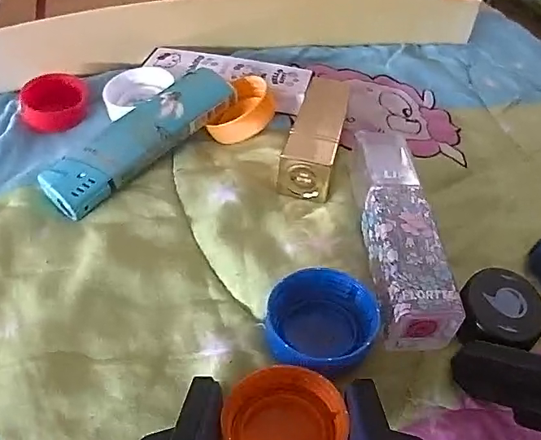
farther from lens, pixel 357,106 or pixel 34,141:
Pixel 357,106.
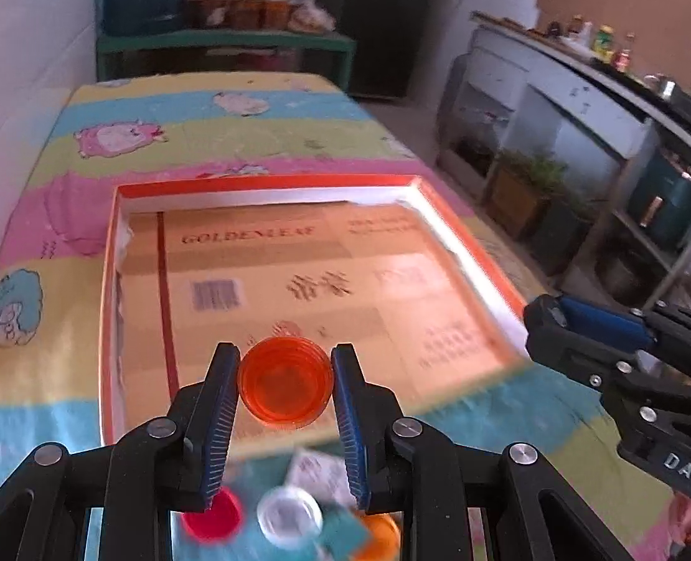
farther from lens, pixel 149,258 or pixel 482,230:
Pixel 482,230.
